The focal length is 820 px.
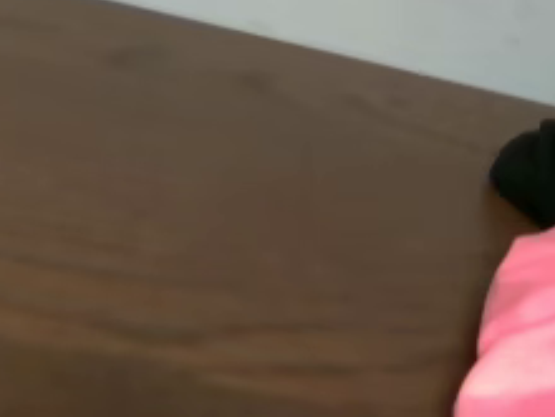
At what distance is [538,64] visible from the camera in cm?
66.6

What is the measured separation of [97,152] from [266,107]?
0.462 feet

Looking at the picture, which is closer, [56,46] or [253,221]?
[253,221]

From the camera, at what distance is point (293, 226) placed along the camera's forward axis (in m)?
0.44

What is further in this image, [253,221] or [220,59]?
[220,59]

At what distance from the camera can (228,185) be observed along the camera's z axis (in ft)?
1.47

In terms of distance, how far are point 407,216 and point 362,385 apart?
0.14 meters

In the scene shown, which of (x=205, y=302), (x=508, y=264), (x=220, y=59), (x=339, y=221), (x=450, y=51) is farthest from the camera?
(x=450, y=51)

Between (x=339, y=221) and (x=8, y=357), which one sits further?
(x=339, y=221)

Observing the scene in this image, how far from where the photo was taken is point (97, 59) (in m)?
0.52

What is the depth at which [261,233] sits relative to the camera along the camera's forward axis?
1.392 feet

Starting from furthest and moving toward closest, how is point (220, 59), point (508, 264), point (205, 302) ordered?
point (220, 59), point (508, 264), point (205, 302)

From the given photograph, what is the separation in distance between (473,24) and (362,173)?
20.5 centimetres

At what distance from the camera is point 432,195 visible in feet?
1.68

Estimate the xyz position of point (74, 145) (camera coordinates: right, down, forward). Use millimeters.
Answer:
(-110, -34, 433)

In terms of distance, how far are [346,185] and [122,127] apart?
0.14 meters

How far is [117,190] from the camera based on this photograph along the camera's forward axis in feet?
1.35

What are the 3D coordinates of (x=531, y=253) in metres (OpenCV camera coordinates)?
(0.121, 0.021, 0.421)

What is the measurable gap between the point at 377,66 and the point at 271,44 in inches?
3.44

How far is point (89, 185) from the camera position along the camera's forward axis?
40.9 centimetres

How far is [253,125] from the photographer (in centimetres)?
51.2

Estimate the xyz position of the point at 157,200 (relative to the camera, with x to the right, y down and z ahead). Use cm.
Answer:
(-6.2, -0.4, 41.8)

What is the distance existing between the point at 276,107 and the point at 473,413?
0.851ft
